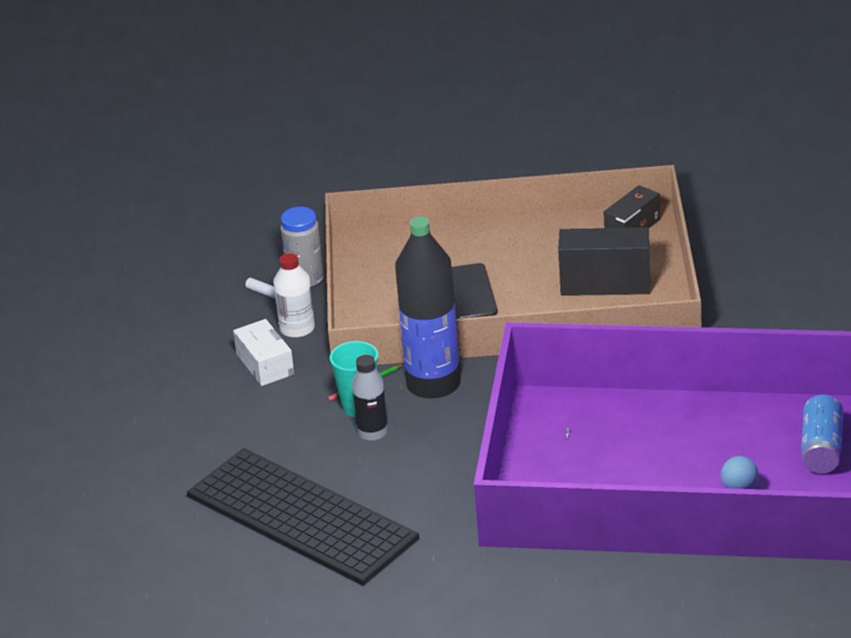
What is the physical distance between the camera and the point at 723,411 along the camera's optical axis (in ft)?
14.95

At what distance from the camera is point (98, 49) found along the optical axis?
559.8 centimetres

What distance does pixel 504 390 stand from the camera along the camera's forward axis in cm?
451.7

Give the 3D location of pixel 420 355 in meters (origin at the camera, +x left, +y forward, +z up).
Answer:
(0.009, 4.594, -0.057)

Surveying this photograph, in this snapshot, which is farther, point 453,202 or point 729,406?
point 453,202

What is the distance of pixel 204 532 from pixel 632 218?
98.3 centimetres

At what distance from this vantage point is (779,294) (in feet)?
15.75

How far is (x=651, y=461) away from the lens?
4472 mm

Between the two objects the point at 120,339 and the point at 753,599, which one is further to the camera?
the point at 120,339

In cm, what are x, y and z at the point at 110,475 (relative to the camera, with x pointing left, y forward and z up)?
(49.0, 454.2, -24.4)

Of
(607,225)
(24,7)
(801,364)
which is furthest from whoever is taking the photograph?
(24,7)

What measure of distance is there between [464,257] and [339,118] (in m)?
0.52

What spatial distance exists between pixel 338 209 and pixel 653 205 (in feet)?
1.78

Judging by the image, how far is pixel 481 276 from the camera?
488.4cm

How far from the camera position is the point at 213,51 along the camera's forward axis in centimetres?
556.2

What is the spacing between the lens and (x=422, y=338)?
457.3 cm

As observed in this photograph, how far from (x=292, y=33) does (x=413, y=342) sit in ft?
3.90

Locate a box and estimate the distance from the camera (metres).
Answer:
[634,209], 4.926 metres
